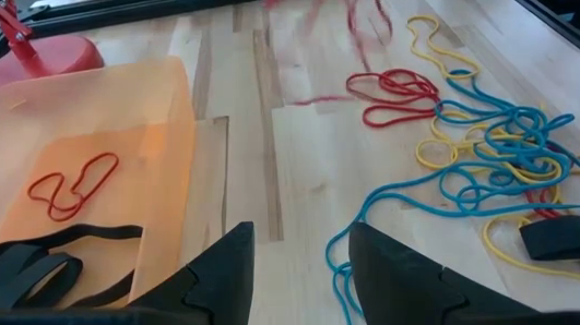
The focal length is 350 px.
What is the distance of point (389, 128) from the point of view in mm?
321

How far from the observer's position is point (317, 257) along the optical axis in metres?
0.240

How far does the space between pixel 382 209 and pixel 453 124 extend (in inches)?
4.50

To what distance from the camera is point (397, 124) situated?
32.4cm

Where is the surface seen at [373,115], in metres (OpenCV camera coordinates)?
(0.077, -0.044, 0.336)

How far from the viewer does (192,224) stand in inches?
10.60

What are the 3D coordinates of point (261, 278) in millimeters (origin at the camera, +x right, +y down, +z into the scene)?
(-19, 78, 232)

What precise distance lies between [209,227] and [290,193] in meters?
0.068

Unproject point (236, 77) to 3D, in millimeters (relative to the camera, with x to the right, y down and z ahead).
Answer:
(-62, -97, 407)

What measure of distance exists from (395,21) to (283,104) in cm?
20.4

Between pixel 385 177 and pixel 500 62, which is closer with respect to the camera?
pixel 385 177

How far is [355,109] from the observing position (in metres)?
0.345

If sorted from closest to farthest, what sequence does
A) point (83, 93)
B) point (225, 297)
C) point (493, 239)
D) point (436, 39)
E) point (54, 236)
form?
point (225, 297) < point (493, 239) < point (54, 236) < point (83, 93) < point (436, 39)

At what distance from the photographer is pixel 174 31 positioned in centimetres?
51.0

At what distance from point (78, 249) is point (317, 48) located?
330 mm

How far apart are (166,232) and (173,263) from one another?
0.024 meters

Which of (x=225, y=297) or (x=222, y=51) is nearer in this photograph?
(x=225, y=297)

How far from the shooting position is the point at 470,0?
1.547 feet

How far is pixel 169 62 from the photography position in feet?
1.047

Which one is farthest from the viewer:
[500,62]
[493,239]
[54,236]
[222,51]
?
[222,51]

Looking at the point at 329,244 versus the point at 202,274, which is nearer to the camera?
the point at 202,274

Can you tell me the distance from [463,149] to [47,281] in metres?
0.325

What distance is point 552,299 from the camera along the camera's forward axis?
20.7 cm
